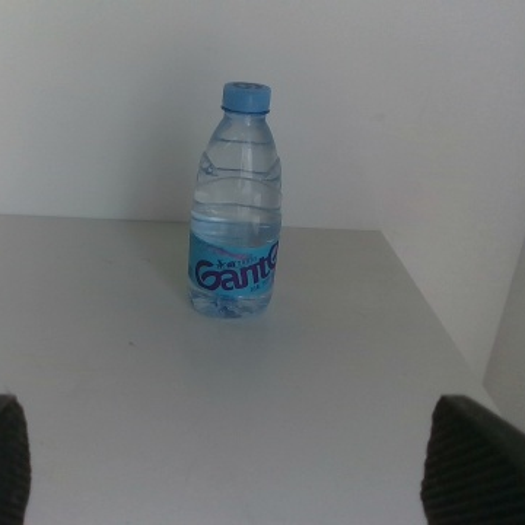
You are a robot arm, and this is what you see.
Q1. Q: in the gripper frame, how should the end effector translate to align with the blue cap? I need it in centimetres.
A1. 2.7cm right / 1.9cm up

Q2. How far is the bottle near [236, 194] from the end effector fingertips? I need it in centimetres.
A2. Approximately 36.0cm

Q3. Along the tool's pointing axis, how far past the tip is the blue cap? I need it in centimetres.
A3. Approximately 36.9cm

